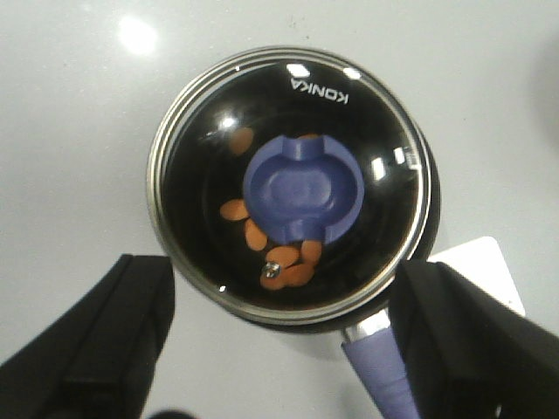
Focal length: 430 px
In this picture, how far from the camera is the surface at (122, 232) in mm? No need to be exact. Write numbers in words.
three hundred fifty-two millimetres
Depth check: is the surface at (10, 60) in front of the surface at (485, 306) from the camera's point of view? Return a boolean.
false
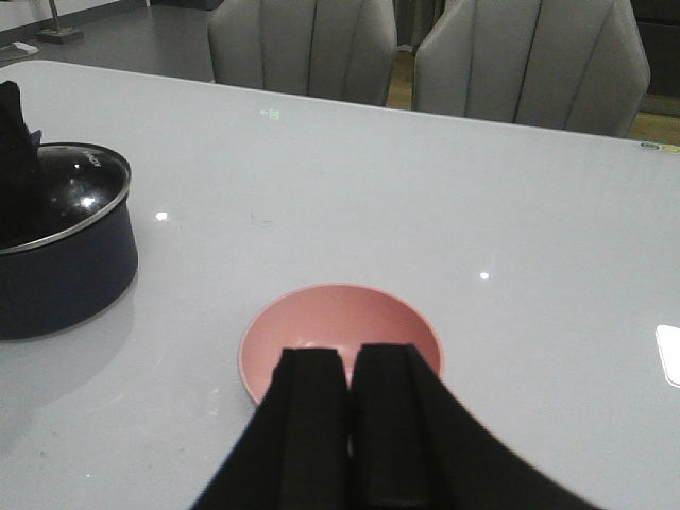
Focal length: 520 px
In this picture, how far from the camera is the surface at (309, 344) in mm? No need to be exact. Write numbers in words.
four hundred millimetres
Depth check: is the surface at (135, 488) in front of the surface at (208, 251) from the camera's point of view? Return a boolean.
true
